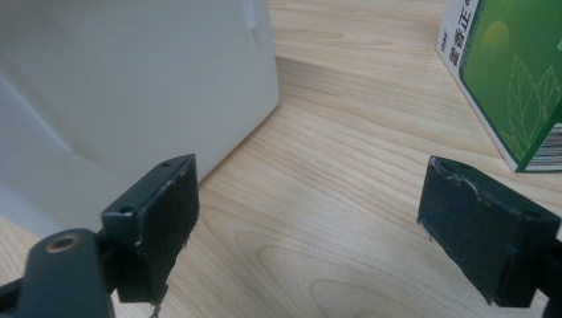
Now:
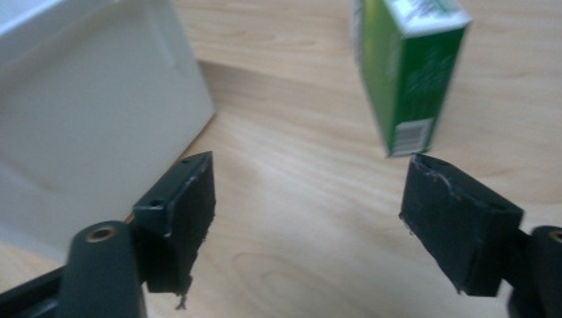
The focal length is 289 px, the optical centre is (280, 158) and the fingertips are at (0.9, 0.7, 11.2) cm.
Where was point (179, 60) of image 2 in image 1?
[258, 26]
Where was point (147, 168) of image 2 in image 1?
[200, 154]
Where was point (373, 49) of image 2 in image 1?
[503, 35]
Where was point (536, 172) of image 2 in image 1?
out of view
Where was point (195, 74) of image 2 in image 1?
[270, 51]
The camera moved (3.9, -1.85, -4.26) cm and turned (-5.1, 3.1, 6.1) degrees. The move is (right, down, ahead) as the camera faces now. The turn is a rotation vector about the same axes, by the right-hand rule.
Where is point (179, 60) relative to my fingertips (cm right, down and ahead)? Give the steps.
In image 1: (258, 26)
Lens distortion: small
Corrected for the turn = (258, 26) rotated by (5.1, -3.1, -6.1) degrees = (225, -3)
Disparity in y = -3 - 60 = -63 px
Pixels from centre = -3 - 158 = -161 px
Depth = (focal length · move down - pixels from centre · move ahead) / disparity = (289 · (-1.85) - (-161) · (-4.26)) / (-63) = (-534.65 - 685.86) / (-63) = -1220.51 / (-63) = 19.4 cm
Right of the camera = (x - centre x) · depth / focal length = (179 - 280) · 19.4 / 289 = -6.8 cm
Down from the camera = (y - centre y) · depth / focal length = (60 - 158) · 19.4 / 289 = -6.6 cm
Offset = (right, down, depth) - fingertips = (-6.8, -6.6, 19.4) - (0.9, 0.7, 11.2) = (-7.7, -7.3, 8.2) cm
If I closed now, would that point be between the fingertips? no
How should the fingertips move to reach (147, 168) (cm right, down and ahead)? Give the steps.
In image 1: (200, 154)
Lens distortion: small
Corrected for the turn = (200, 154) rotated by (5.1, -3.1, -6.1) degrees = (181, 138)
Disparity in x = 181 - 147 = 34 px
Pixels from centre = 181 - 280 = -99 px
Depth = (focal length · move right - pixels from centre · move ahead) / disparity = (289 · 3.9 - (-99) · (-4.26)) / 34 = (1127.1 - 421.74) / 34 = 705.36 / 34 = 20.7 cm
Right of the camera = (x - centre x) · depth / focal length = (147 - 280) · 20.7 / 289 = -9.5 cm
Down from the camera = (y - centre y) · depth / focal length = (168 - 158) · 20.7 / 289 = 0.7 cm
Offset = (right, down, depth) - fingertips = (-9.5, 0.7, 20.7) - (0.9, 0.7, 11.2) = (-10.4, 0.0, 9.5) cm
If I closed now, would that point be between the fingertips? no
